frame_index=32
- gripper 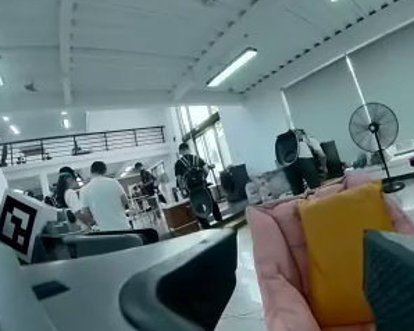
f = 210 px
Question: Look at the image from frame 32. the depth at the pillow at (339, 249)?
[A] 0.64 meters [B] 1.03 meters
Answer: A

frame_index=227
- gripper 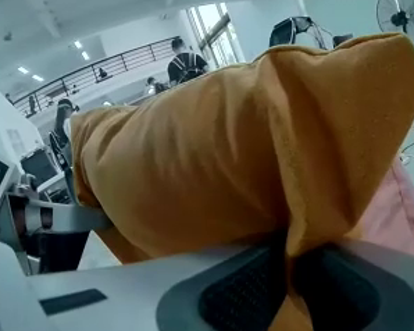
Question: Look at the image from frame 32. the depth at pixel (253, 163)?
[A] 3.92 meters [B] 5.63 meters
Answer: B

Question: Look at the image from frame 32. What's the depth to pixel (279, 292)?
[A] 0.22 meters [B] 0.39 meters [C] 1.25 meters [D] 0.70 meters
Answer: D

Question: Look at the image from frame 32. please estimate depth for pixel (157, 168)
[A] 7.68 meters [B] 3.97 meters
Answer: A

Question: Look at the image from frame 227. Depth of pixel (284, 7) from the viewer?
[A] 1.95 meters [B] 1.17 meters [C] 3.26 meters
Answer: C

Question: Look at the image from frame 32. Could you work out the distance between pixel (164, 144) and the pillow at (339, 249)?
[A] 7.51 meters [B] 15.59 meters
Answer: A

